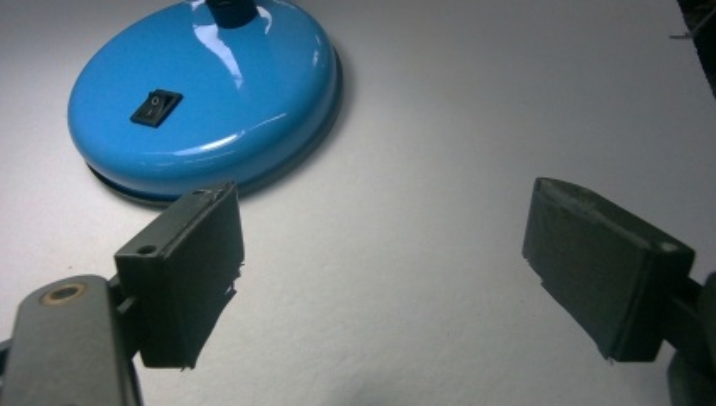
deeper of the point at (276, 308) and the white desk seen at (471, 109)	The white desk seen at (471, 109)
depth at the point at (130, 114)	0.170 m
true distance the small black rocker switch seen at (156, 107) to the white desk seen at (471, 109)	0.152 m
the small black rocker switch seen at (156, 107) z distance from camera	0.168 m
